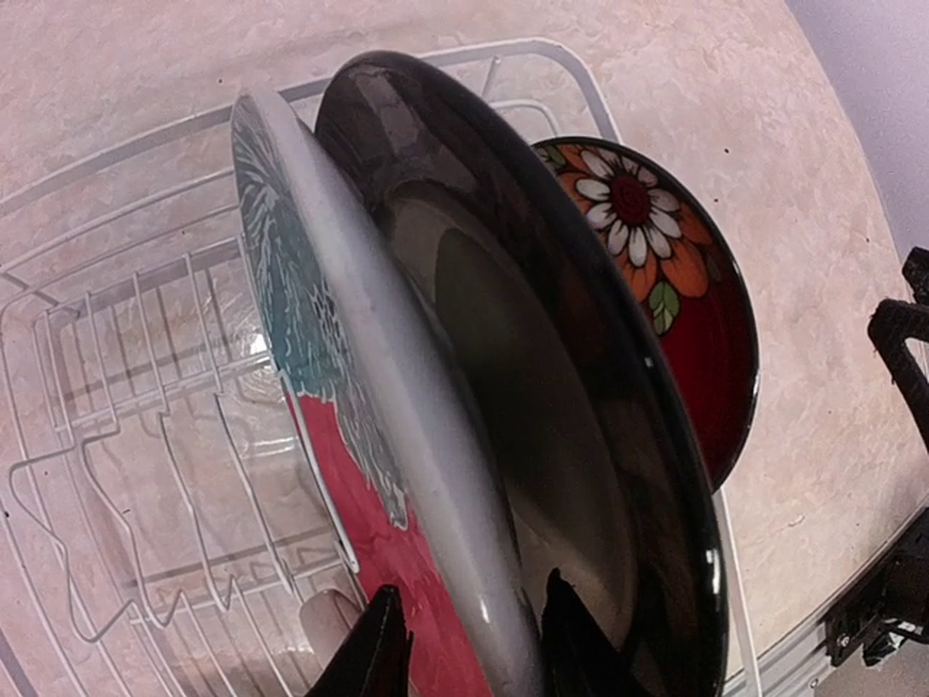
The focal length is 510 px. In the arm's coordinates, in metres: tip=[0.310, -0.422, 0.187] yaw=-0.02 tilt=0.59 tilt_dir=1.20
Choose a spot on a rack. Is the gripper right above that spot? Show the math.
Rack: at (169, 530)
Where the gripper would land: (472, 603)
Gap right in the image: about -0.130 m
Gap up in the image: about -0.032 m (measured in the arm's xy plane; from this camera angle, the point appears above the landing spot)
Image right, in the arm's axes = (cos(yaw), sin(yaw)) = (cos(-0.02), sin(-0.02)) = (1.000, -0.020)
Image up, in the arm's axes = (-sin(yaw), cos(yaw)) = (0.020, 1.000)
Move = gap right * image right + gap up * image up = -0.130 * (1.000, -0.020) + (-0.032) * (0.020, 1.000) = (-0.131, -0.029) m
Goal = tip + move = (0.310, -0.422) + (-0.131, -0.029) = (0.179, -0.451) m
Distance to move = sqrt((-0.131)^2 + (-0.029)^2) = 0.134 m
Lined up (within 0.02 m)? 0.134 >= 0.02, so no
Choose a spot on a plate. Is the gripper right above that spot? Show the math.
Plate: at (417, 144)
Where the gripper would land: (472, 603)
Gap right in the image: about -0.012 m
Gap up in the image: about 0.083 m
Image right, in the arm's axes = (cos(yaw), sin(yaw)) = (cos(-0.02), sin(-0.02)) = (1.000, -0.020)
Image up, in the arm's axes = (-sin(yaw), cos(yaw)) = (0.020, 1.000)
Move = gap right * image right + gap up * image up = -0.012 * (1.000, -0.020) + 0.083 * (0.020, 1.000) = (-0.010, 0.083) m
Goal = tip + move = (0.310, -0.422) + (-0.010, 0.083) = (0.300, -0.339) m
Distance to move = sqrt((-0.010)^2 + 0.083^2) = 0.084 m
Lined up (within 0.02 m)? 0.084 >= 0.02, so no
